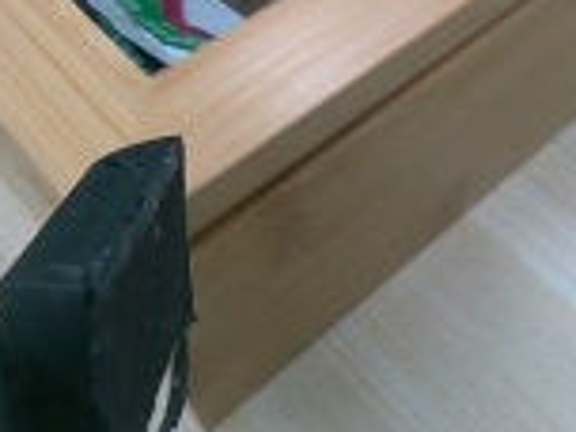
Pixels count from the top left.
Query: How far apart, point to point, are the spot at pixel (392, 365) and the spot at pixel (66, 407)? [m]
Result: about 0.145 m
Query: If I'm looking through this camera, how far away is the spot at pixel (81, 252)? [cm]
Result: about 7.3 cm
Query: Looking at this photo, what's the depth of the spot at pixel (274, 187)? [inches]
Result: about 5.8 in
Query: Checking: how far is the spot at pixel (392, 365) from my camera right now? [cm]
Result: about 20.8 cm
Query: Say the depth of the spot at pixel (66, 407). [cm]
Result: about 7.2 cm
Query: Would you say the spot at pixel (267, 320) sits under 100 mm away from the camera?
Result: no
